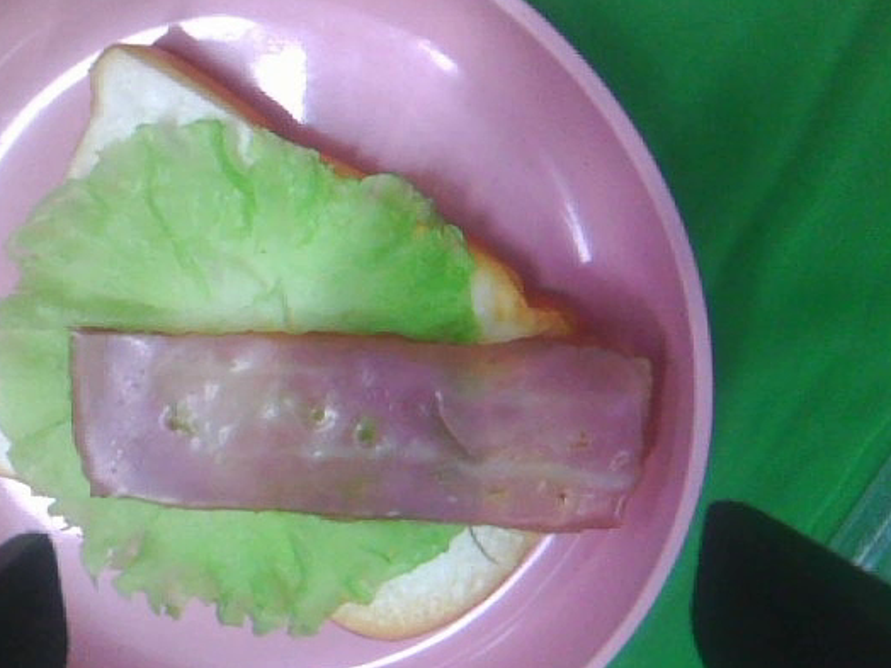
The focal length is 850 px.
**Question:** Reading the photo row by row from the bottom, which of the lettuce at x=198, y=228 or the bread at x=145, y=84 would you reach first?
**Answer:** the lettuce

**Question:** If you cropped rows off the top of the photo one at a time, which of the lettuce at x=198, y=228 or the bread at x=145, y=84 would disappear first?
**Answer:** the bread

